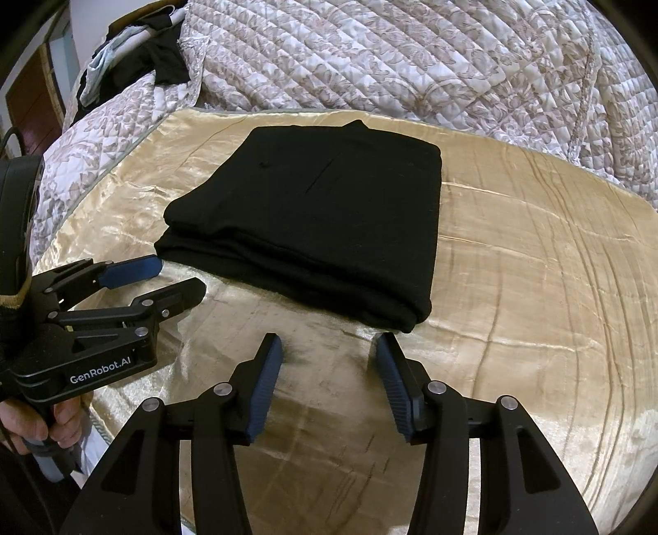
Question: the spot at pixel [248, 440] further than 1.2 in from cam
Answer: yes

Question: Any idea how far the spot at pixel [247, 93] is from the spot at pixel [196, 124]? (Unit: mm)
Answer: The distance is about 117 mm.

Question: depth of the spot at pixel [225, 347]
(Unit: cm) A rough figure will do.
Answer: I'd say 12 cm.

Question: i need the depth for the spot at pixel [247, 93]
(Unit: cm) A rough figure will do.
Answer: Its depth is about 38 cm.

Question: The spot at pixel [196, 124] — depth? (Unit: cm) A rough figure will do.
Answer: I'd say 37 cm.

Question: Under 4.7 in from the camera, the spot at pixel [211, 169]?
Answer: no

